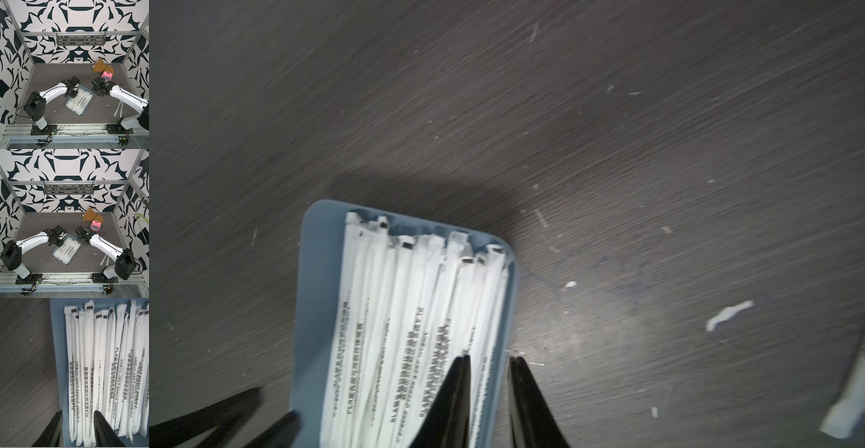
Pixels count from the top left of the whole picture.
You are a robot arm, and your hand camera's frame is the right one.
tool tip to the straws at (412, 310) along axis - 11.2 centimeters
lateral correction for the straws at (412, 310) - Left
